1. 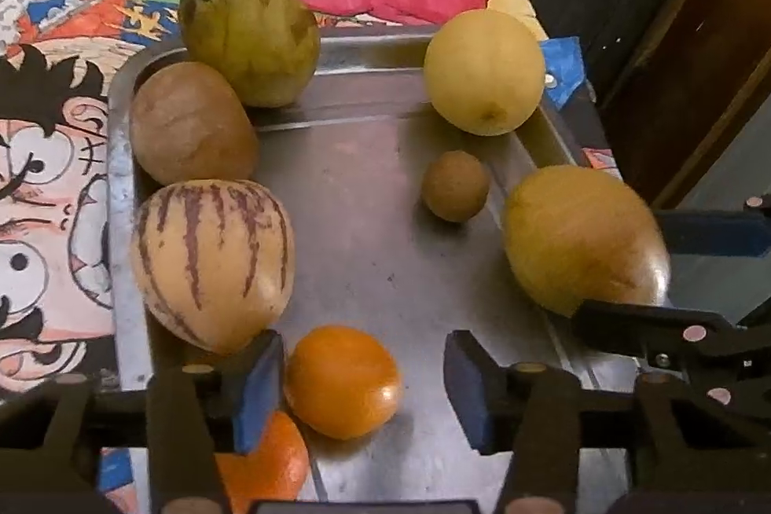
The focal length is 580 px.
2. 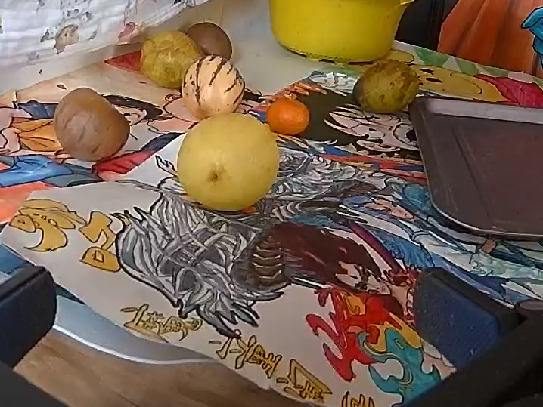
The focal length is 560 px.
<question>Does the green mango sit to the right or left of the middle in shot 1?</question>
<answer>left</answer>
